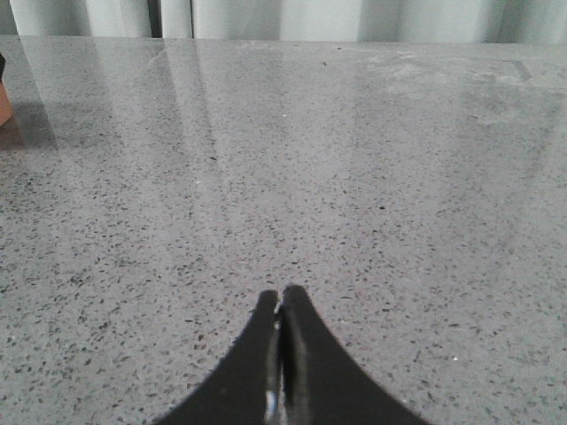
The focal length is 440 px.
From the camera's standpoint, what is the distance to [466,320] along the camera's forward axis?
0.615 feet

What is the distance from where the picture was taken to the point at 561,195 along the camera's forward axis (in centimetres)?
27.2

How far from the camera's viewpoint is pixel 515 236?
237 millimetres

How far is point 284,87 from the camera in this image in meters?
0.449

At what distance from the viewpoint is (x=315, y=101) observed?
41.4 cm

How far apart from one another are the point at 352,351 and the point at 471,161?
0.193 meters

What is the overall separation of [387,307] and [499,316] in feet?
0.155

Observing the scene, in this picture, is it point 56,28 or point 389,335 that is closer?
point 389,335

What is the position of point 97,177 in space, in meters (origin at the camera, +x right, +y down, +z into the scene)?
(-0.121, -0.016, 0.291)

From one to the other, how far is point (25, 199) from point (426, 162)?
0.864 ft

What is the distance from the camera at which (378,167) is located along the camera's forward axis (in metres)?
0.303

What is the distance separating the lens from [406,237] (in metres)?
0.237

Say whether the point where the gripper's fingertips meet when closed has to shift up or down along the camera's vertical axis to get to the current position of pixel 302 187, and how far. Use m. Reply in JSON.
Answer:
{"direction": "up", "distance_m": 0.042}

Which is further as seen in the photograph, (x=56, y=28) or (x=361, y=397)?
(x=56, y=28)

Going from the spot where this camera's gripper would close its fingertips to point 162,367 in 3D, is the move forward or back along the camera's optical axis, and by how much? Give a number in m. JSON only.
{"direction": "forward", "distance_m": 0.051}

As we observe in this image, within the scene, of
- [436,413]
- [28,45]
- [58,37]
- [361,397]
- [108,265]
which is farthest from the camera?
[58,37]

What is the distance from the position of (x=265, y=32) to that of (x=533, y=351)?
558 mm

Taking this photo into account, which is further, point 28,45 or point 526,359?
point 28,45

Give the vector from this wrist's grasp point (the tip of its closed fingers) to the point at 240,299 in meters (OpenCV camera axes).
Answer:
(-0.021, 0.012, 0.081)

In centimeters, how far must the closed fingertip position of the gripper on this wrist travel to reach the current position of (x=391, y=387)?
6.9

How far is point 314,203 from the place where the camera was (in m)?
0.265

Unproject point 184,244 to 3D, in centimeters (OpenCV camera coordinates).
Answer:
(-5.1, 2.2, 23.0)

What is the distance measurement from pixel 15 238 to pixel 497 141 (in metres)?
0.331

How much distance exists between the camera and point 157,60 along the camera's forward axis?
52.9 centimetres

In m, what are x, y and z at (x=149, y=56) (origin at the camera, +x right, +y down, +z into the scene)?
(-0.163, -0.181, 0.545)

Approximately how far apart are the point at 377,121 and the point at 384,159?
0.071m

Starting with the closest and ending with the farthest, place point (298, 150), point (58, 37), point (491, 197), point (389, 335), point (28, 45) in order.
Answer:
point (389, 335)
point (491, 197)
point (298, 150)
point (28, 45)
point (58, 37)
